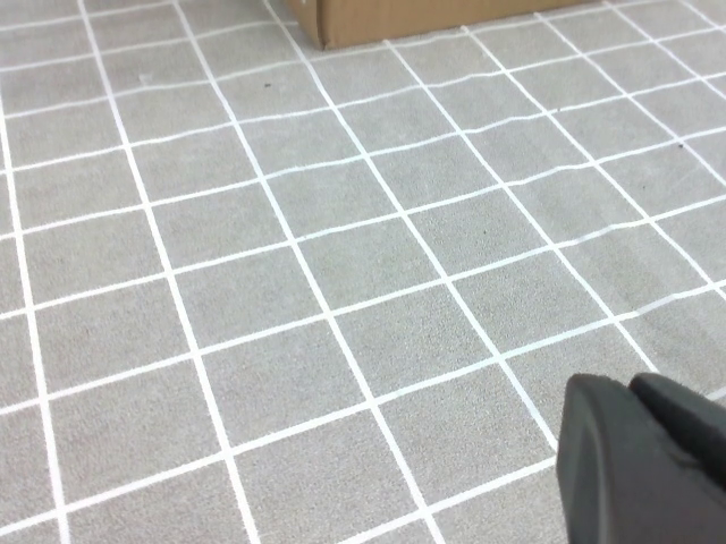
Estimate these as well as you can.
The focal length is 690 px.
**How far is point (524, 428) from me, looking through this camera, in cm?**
about 22.4 cm

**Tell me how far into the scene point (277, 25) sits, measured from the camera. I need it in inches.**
about 14.9 in

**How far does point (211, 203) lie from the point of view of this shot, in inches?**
about 11.2 in

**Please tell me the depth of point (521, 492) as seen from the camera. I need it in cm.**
about 21.0 cm

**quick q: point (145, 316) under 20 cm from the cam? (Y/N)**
N

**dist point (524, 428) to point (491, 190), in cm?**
about 11.6 cm

